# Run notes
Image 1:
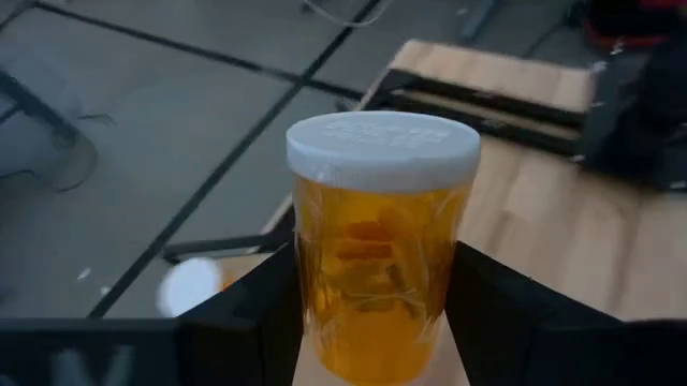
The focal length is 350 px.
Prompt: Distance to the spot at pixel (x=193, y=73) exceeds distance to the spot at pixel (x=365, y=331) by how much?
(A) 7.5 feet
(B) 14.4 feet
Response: (A) 7.5 feet

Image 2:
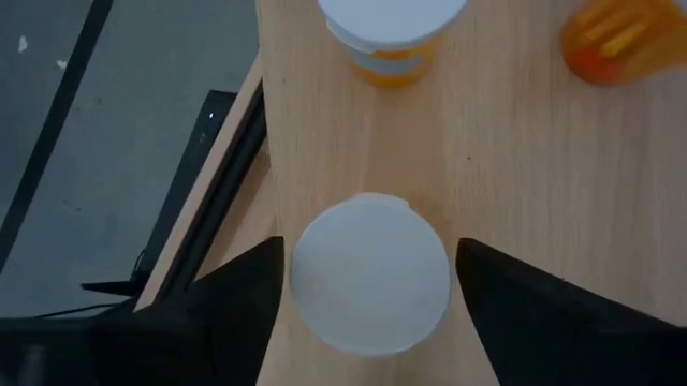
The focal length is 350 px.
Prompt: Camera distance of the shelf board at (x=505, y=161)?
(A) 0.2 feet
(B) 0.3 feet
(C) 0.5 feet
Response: (C) 0.5 feet

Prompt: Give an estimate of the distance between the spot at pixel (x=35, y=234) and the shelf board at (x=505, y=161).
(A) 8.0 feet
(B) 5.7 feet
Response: (B) 5.7 feet

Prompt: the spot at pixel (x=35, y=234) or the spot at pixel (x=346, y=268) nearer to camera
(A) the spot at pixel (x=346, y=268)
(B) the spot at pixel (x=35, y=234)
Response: (A) the spot at pixel (x=346, y=268)

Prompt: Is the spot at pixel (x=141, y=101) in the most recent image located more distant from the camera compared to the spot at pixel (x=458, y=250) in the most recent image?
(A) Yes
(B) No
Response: (A) Yes

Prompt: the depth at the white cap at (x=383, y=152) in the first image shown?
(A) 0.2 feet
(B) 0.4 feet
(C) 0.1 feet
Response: (A) 0.2 feet

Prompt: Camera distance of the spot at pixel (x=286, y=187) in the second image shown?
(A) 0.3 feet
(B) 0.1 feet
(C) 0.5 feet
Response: (C) 0.5 feet

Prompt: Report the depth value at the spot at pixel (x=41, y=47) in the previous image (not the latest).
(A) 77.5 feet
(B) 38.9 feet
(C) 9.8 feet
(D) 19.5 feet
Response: (C) 9.8 feet

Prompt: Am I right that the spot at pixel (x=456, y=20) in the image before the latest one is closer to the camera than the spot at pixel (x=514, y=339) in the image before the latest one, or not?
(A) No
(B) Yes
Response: (A) No

